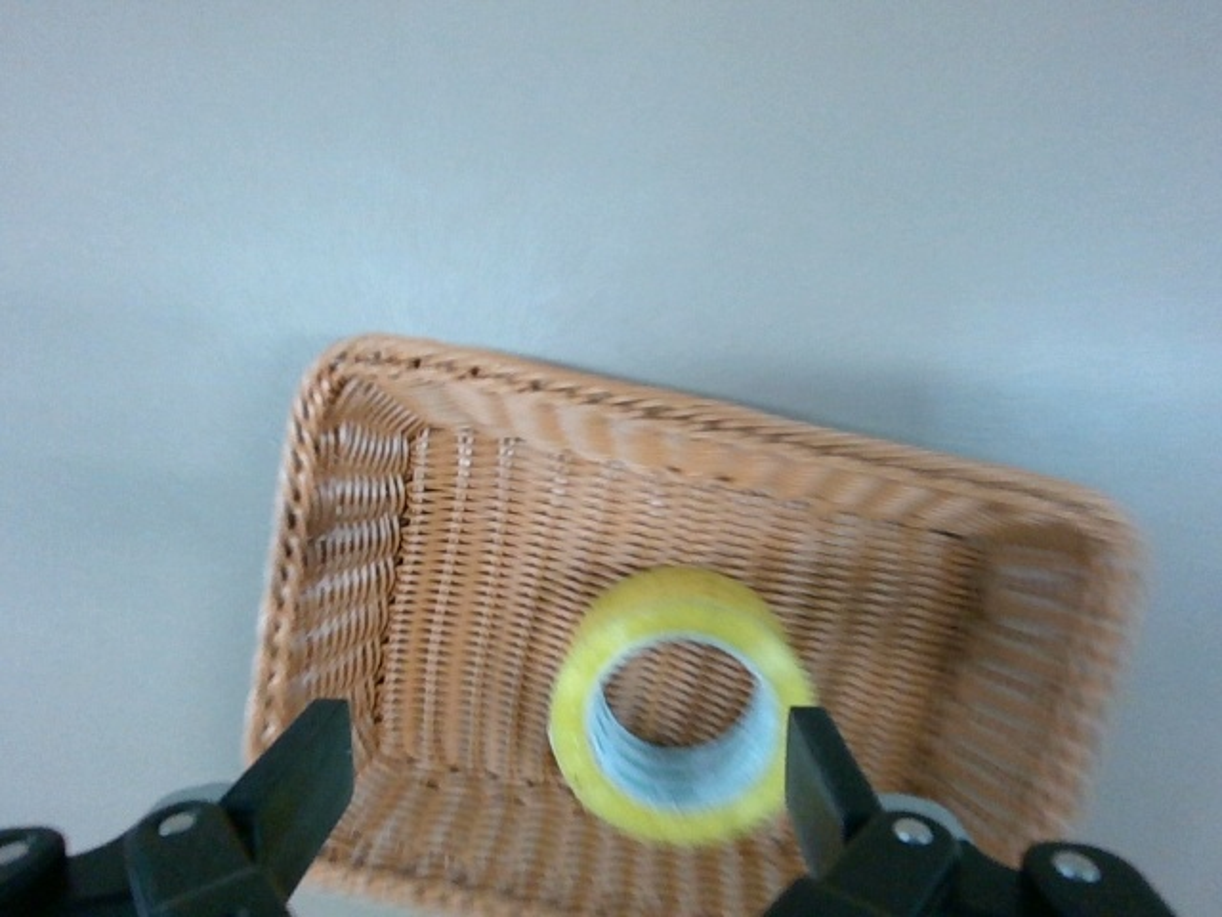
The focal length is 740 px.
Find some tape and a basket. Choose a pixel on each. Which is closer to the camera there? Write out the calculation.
Tape: pixel (667, 600), depth ≈ 31.5 cm
Basket: pixel (382, 574), depth ≈ 36.0 cm
Depths: 31.5 < 36.0
Closer to the camera: tape
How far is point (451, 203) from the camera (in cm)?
34.2
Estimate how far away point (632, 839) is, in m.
0.365
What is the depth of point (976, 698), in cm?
34.1
